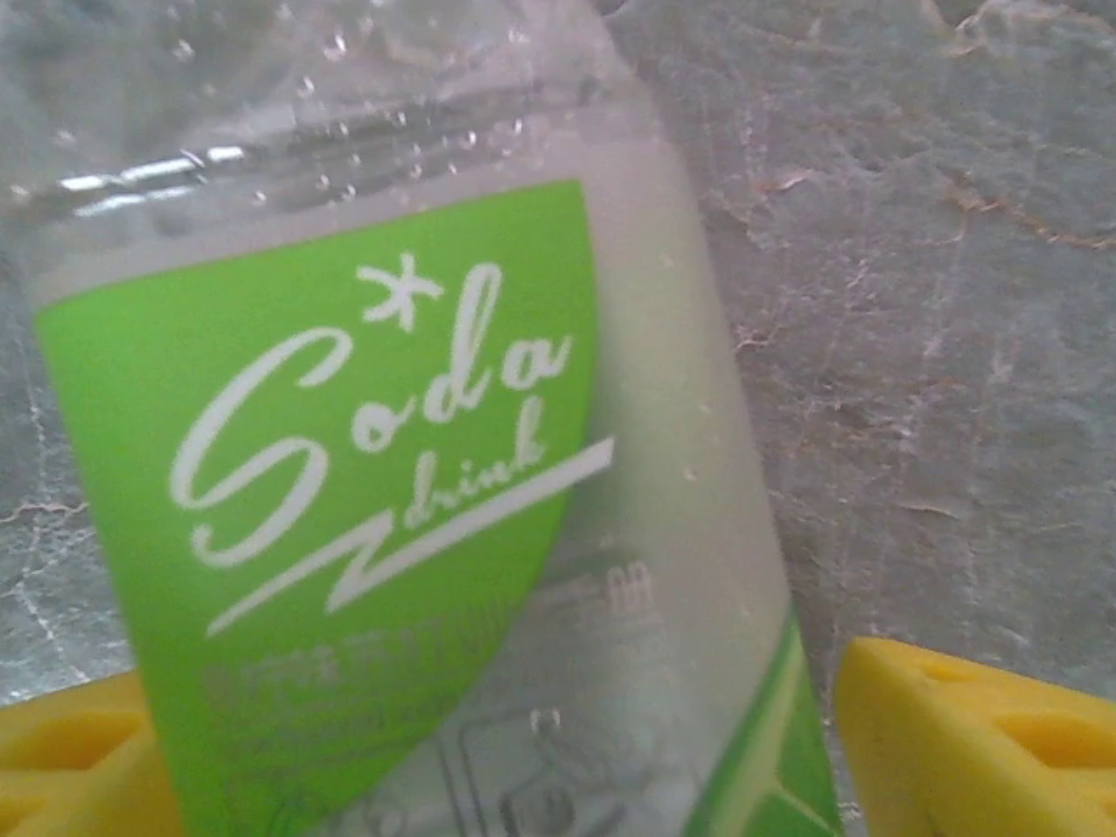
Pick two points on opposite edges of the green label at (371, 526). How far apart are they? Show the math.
Physical size ≈ 3.4 cm
Opposite edges: (306, 243), (420, 739)
Apparent size = sqrt((420 - 306)^2 + (739 - 243)^2) = 509 px
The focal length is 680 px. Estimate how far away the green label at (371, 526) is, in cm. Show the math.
Depth = focal length * physical size / apparent size = 680 * 3.4 / 509 = 4.5 cm
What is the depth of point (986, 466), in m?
0.110
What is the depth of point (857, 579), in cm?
10.9
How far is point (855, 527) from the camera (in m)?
0.109
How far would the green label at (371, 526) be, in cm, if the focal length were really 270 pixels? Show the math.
Depth = focal length * physical size / apparent size = 270 * 3.4 / 509 = 1.8 cm
